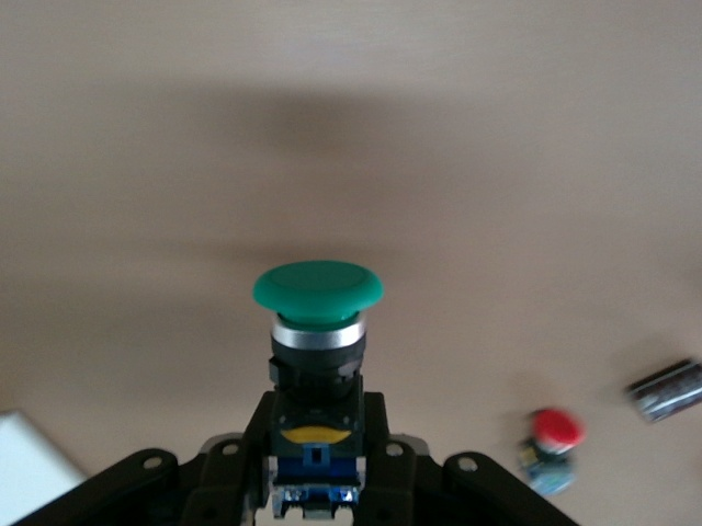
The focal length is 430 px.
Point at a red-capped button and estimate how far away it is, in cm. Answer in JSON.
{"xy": [559, 432], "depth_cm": 36.0}
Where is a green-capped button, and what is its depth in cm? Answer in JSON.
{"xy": [315, 295], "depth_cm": 13.1}
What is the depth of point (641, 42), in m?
0.259
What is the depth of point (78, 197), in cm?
28.7
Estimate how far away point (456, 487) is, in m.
0.104
